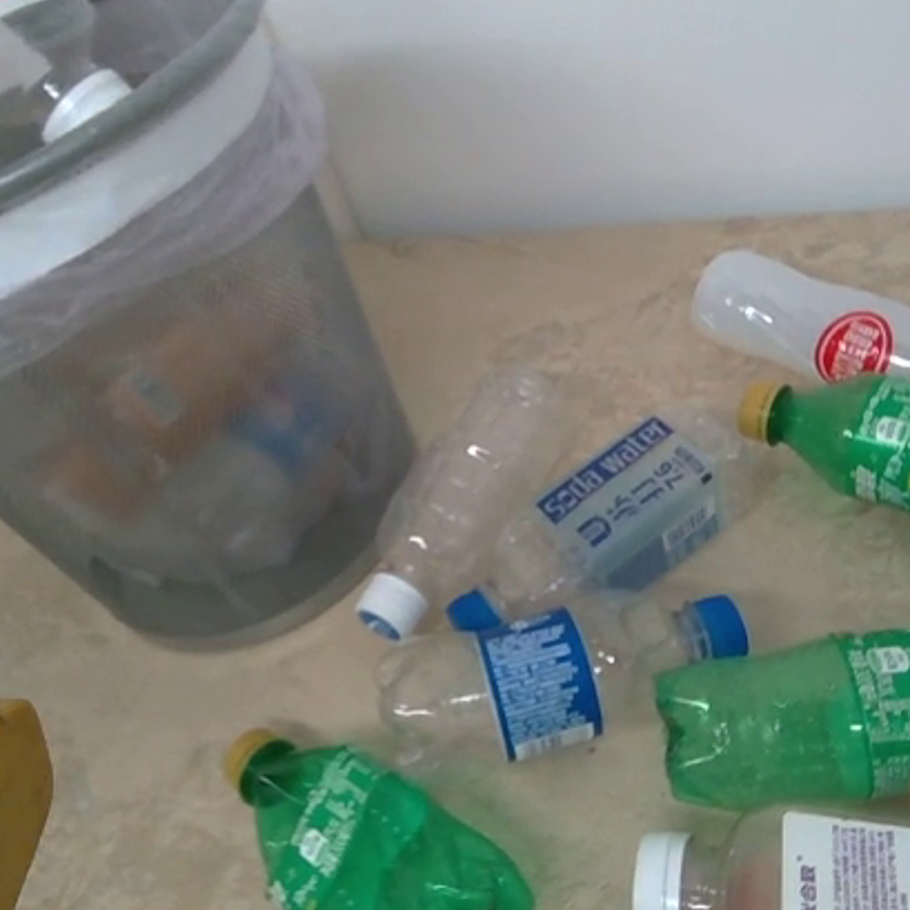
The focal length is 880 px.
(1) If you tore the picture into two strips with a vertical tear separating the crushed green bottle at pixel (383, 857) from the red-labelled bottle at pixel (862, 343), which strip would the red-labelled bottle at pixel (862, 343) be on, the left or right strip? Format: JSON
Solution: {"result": "right"}
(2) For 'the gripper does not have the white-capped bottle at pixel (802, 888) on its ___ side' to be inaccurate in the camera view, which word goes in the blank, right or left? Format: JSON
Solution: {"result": "right"}
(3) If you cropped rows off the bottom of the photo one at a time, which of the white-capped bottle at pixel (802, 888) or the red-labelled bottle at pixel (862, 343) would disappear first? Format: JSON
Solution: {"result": "the white-capped bottle"}
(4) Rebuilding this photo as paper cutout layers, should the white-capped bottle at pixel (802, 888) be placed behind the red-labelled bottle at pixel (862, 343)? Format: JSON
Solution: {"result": "no"}
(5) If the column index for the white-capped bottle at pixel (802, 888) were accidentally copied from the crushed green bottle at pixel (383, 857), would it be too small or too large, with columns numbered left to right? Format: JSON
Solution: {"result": "too small"}
